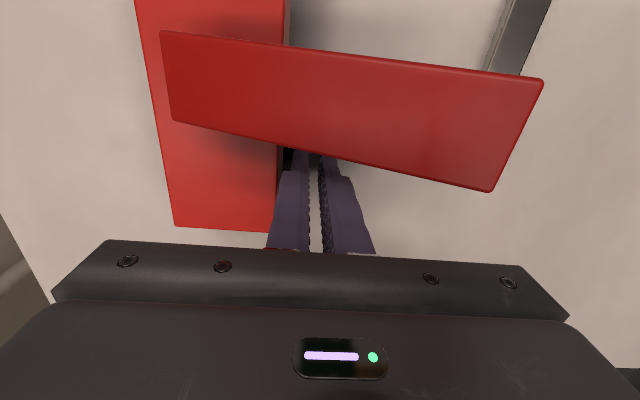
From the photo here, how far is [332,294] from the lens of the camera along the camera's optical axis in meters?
0.067

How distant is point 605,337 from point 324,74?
0.508 metres

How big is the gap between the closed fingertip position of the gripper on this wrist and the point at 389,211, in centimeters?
8.4

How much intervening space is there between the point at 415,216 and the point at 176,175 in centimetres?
19.5

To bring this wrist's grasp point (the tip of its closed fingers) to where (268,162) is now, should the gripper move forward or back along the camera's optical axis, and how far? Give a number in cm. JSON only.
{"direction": "back", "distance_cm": 4.3}

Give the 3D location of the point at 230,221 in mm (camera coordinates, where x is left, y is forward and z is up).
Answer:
(62, 183, -15)

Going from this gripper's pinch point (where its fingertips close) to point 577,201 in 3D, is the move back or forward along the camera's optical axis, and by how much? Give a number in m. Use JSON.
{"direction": "forward", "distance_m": 0.035}

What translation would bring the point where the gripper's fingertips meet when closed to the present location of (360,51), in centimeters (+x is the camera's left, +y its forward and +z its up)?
(-3.2, -3.1, 7.1)

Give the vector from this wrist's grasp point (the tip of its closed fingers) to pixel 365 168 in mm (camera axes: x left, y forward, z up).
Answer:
(-43, 10, -2)

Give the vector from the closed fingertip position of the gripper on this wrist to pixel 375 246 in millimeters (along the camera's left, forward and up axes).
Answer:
(-59, 51, -73)

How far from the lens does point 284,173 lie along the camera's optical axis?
0.156 metres

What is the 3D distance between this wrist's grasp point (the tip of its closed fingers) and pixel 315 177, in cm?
1.5

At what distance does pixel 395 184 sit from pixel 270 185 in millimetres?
111

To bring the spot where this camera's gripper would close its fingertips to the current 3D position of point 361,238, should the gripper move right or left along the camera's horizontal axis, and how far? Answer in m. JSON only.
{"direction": "right", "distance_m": 0.022}

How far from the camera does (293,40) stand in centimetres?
17.1

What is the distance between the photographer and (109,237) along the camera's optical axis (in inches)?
9.42

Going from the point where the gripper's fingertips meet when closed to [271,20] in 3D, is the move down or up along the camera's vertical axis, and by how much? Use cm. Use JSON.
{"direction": "up", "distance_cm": 6.0}

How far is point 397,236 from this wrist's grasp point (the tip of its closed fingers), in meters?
0.111

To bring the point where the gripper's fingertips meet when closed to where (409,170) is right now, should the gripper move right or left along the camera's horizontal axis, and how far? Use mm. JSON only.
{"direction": "right", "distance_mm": 37}

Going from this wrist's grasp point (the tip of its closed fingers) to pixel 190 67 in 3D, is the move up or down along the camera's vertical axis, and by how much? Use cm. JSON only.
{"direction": "up", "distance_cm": 2.6}
